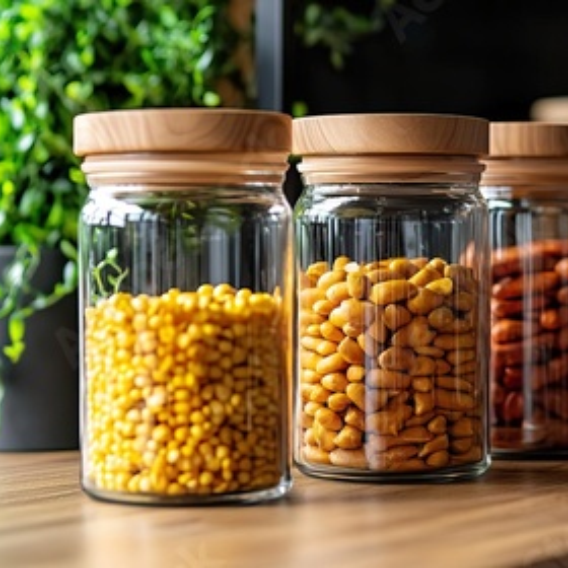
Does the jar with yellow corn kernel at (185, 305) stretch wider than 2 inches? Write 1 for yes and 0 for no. 1
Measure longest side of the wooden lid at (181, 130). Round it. 4 inches.
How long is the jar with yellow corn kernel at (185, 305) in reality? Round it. 6 inches.
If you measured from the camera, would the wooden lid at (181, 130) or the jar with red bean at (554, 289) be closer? The wooden lid.
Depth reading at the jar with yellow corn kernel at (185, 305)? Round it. 40 inches.
